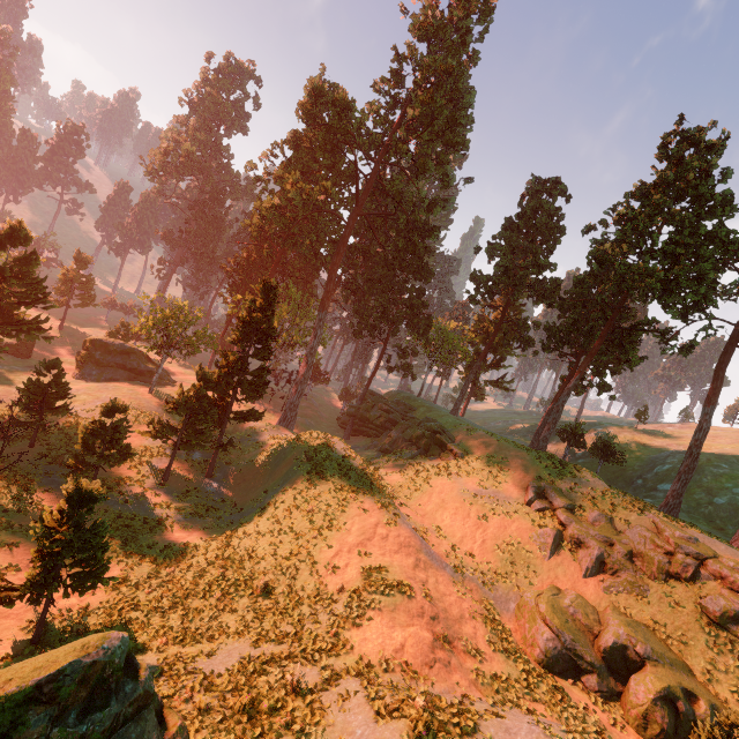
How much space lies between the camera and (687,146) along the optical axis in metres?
29.8

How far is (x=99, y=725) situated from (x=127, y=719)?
789 millimetres

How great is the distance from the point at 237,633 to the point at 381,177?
151 ft

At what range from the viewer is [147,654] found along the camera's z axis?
13055mm

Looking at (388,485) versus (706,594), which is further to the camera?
(388,485)

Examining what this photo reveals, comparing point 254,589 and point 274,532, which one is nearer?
point 254,589

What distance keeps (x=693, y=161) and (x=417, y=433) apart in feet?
105

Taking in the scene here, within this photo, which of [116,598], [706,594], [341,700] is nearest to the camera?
[341,700]

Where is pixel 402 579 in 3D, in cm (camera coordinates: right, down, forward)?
(160, 1021, 1800)

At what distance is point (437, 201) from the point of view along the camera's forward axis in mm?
42000

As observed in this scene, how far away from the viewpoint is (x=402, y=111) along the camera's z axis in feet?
142

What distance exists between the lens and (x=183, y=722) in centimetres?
907

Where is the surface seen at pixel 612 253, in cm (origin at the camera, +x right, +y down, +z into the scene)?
(2093, -999, 3181)

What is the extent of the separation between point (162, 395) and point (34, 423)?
48.7ft

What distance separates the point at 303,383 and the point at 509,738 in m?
33.0

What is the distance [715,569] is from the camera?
18984 millimetres

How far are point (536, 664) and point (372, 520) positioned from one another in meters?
10.0

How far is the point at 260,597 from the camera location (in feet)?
55.5

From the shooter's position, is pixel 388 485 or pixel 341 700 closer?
pixel 341 700

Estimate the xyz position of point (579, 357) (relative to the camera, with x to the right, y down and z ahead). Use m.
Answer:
(22.14, -1.28, 39.03)

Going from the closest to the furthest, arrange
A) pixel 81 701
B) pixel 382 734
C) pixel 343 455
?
pixel 81 701 < pixel 382 734 < pixel 343 455

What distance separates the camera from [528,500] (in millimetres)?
26047

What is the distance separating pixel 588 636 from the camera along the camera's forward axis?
1833 centimetres
